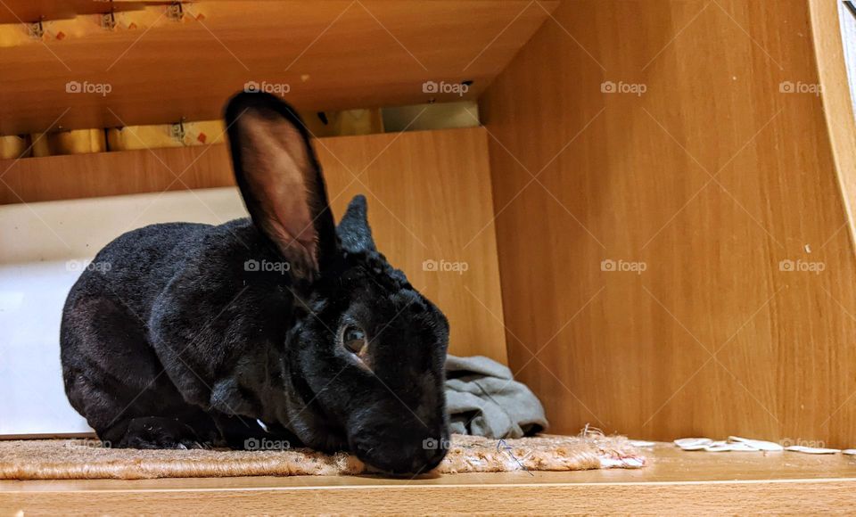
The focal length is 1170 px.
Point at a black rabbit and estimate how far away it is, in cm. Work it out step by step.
Pixel: (260, 323)
Edges: (70, 293), (445, 349)
Apparent span = √((445 − 70)² + (349 − 293)²) = 379 px
Real span ≈ 31.0 cm
Depth = focal length × real span ÷ apparent span = 1170 × 31.0 ÷ 379 = 95.7 cm
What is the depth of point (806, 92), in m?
0.854
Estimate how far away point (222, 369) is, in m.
0.976
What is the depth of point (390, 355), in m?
0.900
